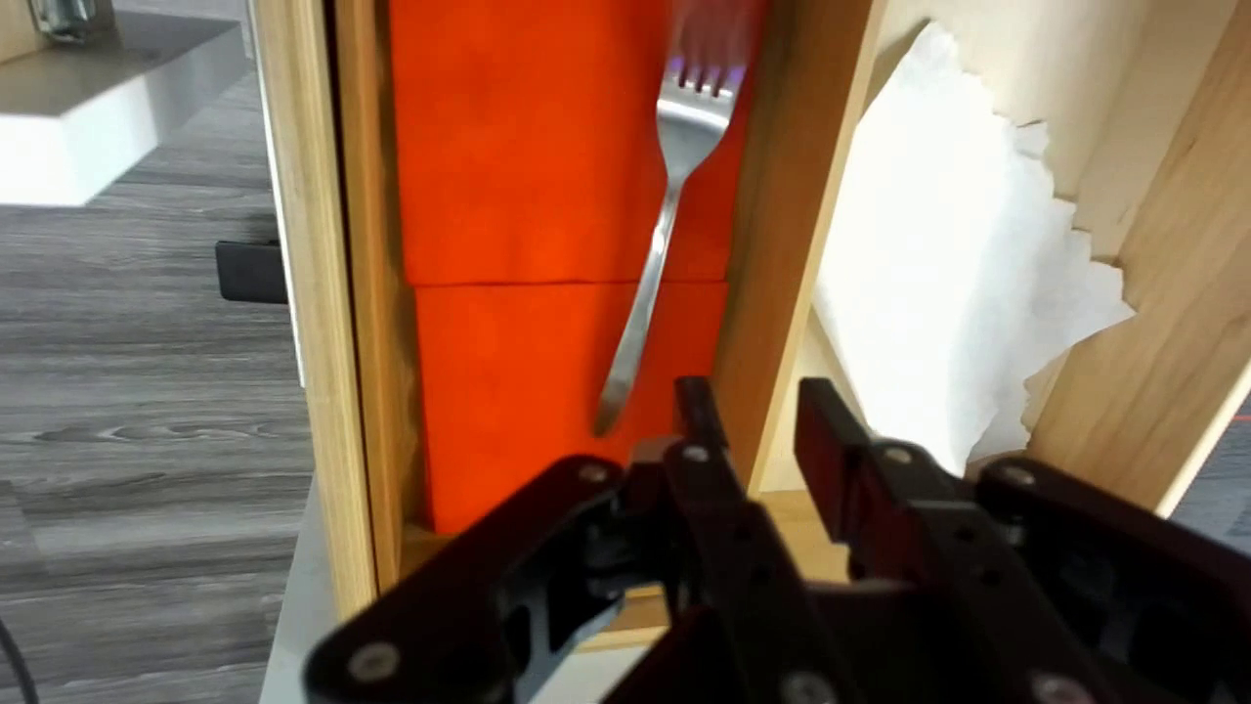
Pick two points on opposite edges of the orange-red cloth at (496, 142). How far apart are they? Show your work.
Real size ≈ 9.3 cm
Edge pixels: (397, 142), (656, 142)
Size in pixels = 656 - 397 = 259 px
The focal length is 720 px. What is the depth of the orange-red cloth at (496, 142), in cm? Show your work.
Depth = focal length * real size / size in pixels = 720 * 9.3 / 259 = 25.9 cm
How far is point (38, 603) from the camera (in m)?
1.227
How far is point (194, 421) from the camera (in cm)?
111.5
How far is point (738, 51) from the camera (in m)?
0.253
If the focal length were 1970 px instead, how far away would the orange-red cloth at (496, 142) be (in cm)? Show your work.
Depth = focal length * real size / size in pixels = 1970 * 9.3 / 259 = 70.7 cm
